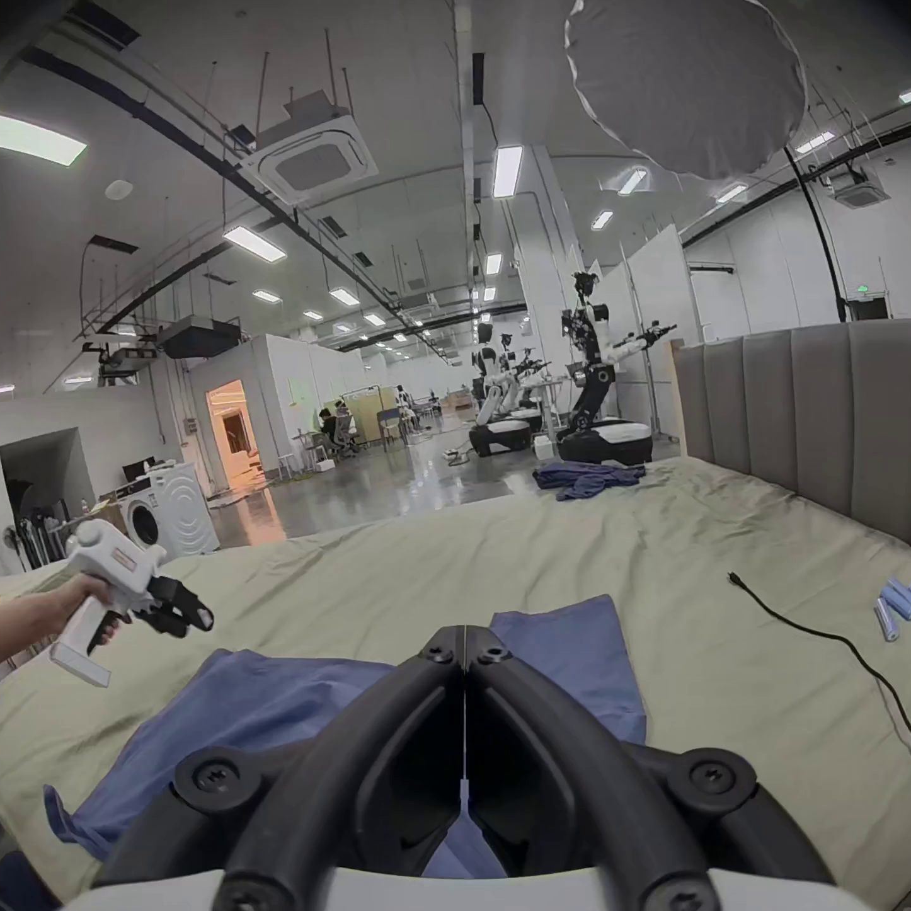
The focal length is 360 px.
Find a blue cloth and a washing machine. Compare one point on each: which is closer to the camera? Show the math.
Blue cloth: pixel (579, 481), depth ≈ 97.8 cm
Washing machine: pixel (164, 511), depth ≈ 220.3 cm
Comparison: 97.8 < 220.3
Closer: blue cloth
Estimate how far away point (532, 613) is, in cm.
48.7
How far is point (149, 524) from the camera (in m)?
2.24
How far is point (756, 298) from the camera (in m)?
5.60
